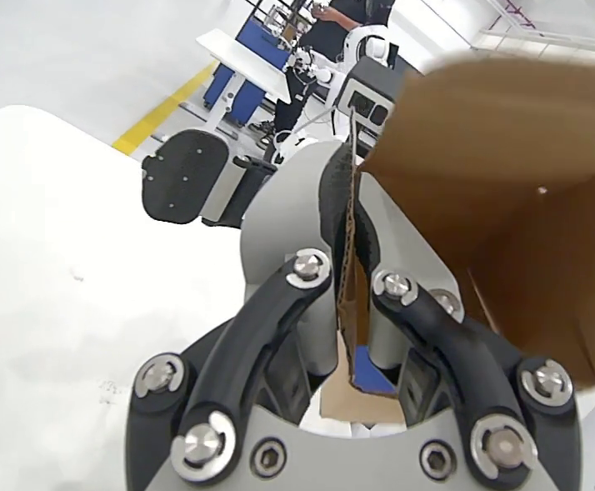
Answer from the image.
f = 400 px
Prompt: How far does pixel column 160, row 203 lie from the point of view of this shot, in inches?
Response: 9 inches.

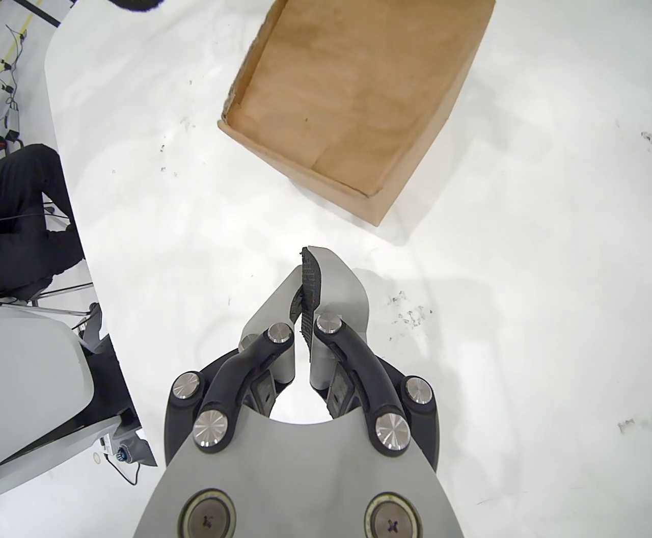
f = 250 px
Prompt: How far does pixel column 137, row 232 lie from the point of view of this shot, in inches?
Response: 10 inches.

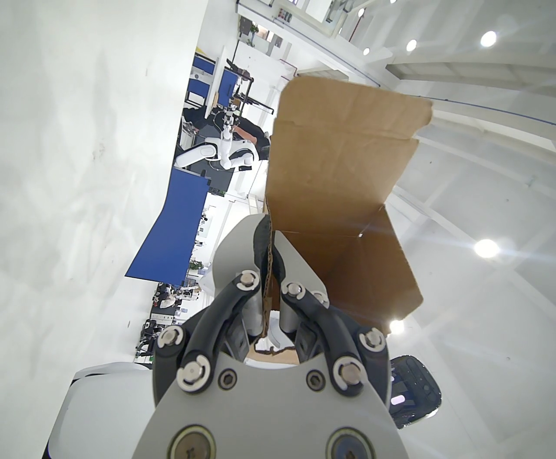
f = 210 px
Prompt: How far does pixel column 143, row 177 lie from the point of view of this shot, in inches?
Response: 15 inches.

